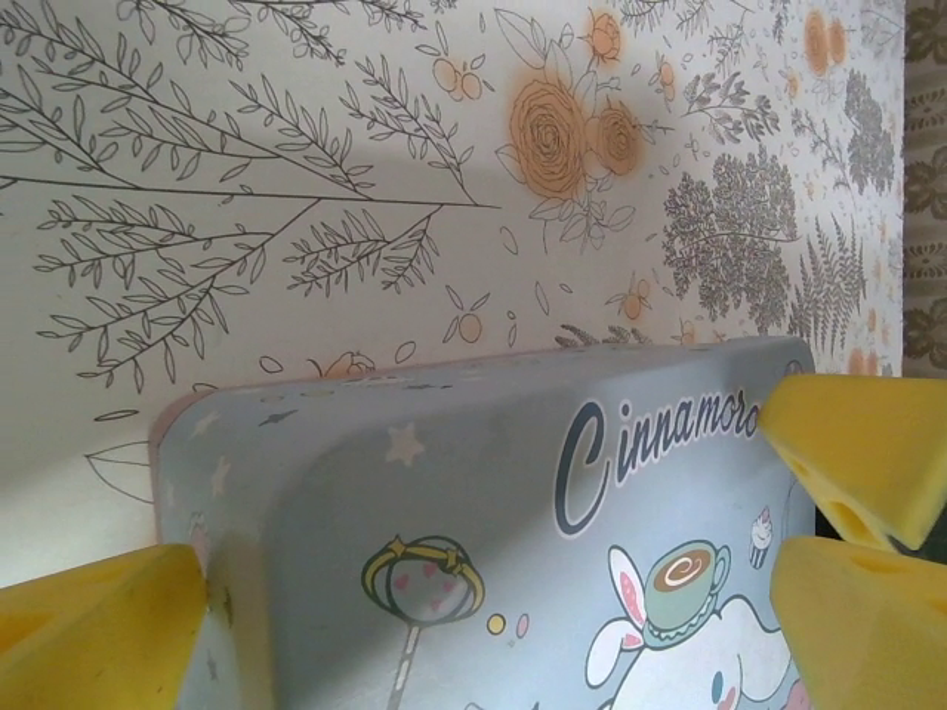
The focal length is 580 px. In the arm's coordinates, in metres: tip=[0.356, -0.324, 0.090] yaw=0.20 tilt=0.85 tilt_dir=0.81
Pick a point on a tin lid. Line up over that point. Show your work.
Tin lid: at (489, 488)
Going straight down, the gripper lands at: (489, 566)
Gap right in the image ≈ -0.004 m
Gap up in the image ≈ 0.014 m
Image right, in the arm's axes = (cos(yaw), sin(yaw)) = (cos(0.20), sin(0.20)) = (0.980, 0.199)
Image up, in the arm's axes = (-sin(yaw), cos(yaw)) = (-0.199, 0.980)
Move = gap right × image right + gap up × image up = -0.004 × (0.980, 0.199) + 0.014 × (-0.199, 0.980) = (-0.007, 0.013) m
Target = tip + move = (0.356, -0.324) + (-0.007, 0.013) = (0.349, -0.311) m
Length of the move = √((-0.007)² + 0.013²) = 0.015 m
Lined up to begin with (within 0.02 m)? 0.015 < 0.02, so yes
